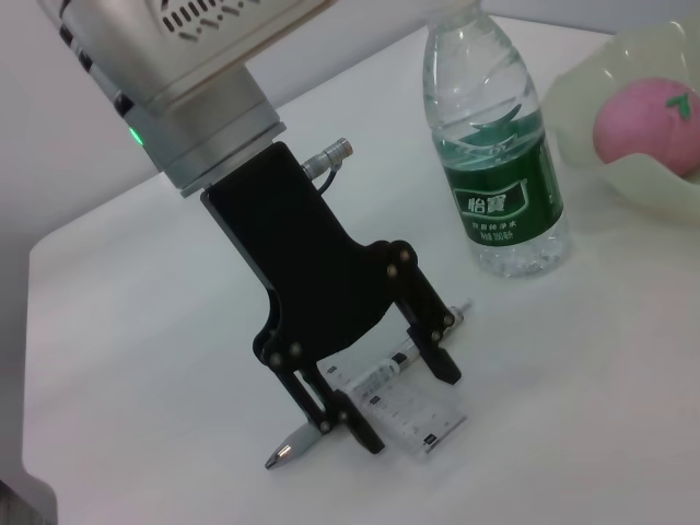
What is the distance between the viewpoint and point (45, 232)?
0.786 meters

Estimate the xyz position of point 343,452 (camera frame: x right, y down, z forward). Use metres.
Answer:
(-0.007, 0.100, 0.353)

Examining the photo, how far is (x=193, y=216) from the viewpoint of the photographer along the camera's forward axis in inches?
26.53

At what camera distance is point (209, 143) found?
0.258 meters

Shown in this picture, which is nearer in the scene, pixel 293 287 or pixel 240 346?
pixel 293 287

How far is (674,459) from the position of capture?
28.2 cm

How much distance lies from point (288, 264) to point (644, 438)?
0.174m

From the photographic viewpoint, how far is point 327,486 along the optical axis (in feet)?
1.113

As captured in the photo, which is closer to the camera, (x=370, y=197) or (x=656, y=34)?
(x=656, y=34)

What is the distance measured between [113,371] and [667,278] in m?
0.384

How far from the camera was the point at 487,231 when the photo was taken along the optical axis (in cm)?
38.9

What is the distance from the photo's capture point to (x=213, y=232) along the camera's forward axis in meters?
0.624

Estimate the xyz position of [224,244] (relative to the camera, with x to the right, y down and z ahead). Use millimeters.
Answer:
(-119, -18, 596)

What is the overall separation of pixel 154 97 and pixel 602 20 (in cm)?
53.8

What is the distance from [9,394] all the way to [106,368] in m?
0.421

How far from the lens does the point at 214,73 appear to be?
0.761 ft

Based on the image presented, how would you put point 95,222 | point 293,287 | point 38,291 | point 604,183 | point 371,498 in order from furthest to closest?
1. point 95,222
2. point 38,291
3. point 604,183
4. point 371,498
5. point 293,287

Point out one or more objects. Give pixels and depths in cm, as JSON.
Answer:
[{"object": "peach", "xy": [648, 121], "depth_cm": 39.7}]
